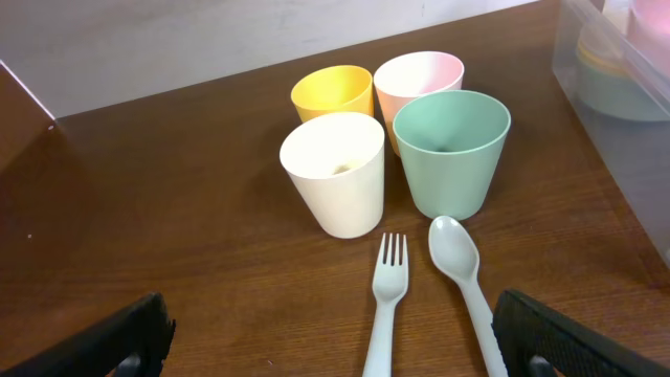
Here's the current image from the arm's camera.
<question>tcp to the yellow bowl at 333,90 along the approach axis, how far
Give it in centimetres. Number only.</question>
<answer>28.4</answer>
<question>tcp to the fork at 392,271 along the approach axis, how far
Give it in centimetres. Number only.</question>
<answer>13.0</answer>
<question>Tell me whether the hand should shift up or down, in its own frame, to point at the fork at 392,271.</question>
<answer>down</answer>
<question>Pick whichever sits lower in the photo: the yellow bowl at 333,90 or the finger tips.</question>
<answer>the finger tips</answer>
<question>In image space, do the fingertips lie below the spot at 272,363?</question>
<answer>no</answer>
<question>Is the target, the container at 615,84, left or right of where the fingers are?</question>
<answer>right</answer>
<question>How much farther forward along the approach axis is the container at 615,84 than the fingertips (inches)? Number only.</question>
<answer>8.3</answer>
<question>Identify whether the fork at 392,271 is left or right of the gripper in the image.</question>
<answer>right</answer>
